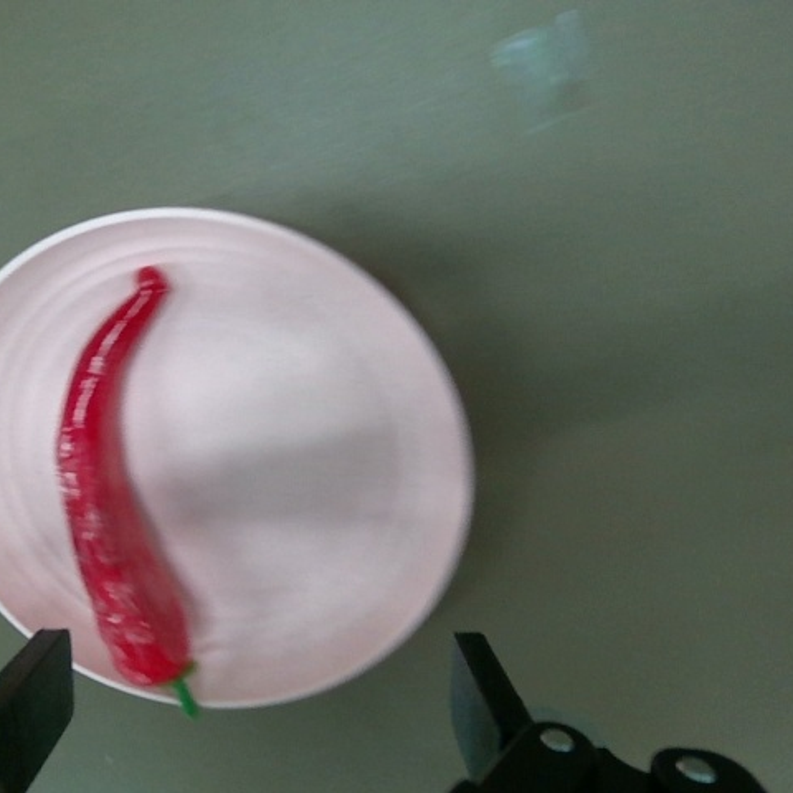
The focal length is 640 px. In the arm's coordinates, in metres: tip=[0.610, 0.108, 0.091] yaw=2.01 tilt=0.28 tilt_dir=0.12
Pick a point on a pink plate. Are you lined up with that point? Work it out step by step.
Pink plate: at (314, 479)
Where the gripper would land: (297, 482)
Error right in the image ≈ 0.006 m
Error up in the image ≈ 0.001 m
Image right, in the arm's axes = (cos(yaw), sin(yaw)) = (cos(2.01), sin(2.01)) = (-0.425, 0.905)
Image up, in the arm's axes = (-sin(yaw), cos(yaw)) = (-0.905, -0.425)
Move = error right · image right + error up · image up = 0.006 · (-0.425, 0.905) + 0.001 · (-0.905, -0.425) = (-0.003, 0.005) m
New position = tip + move = (0.610, 0.108) + (-0.003, 0.005) = (0.607, 0.113) m
Distance to move = √((-0.003)² + 0.005²) = 0.006 m
Lined up (within 0.02 m)? 0.006 < 0.02, so yes
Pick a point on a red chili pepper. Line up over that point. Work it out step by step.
Red chili pepper: at (109, 494)
Where the gripper would land: (297, 482)
Error right in the image ≈ -0.069 m
Error up in the image ≈ 0.002 m
Image right, in the arm's axes = (cos(yaw), sin(yaw)) = (cos(2.01), sin(2.01)) = (-0.425, 0.905)
Image up, in the arm's axes = (-sin(yaw), cos(yaw)) = (-0.905, -0.425)
Move = error right · image right + error up · image up = -0.069 · (-0.425, 0.905) + 0.002 · (-0.905, -0.425) = (0.028, -0.063) m
New position = tip + move = (0.610, 0.108) + (0.028, -0.063) = (0.638, 0.045) m
Distance to move = √(0.028² + (-0.063)²) = 0.069 m
Already lined up (within 0.02 m)? 0.069 ≥ 0.02, so no
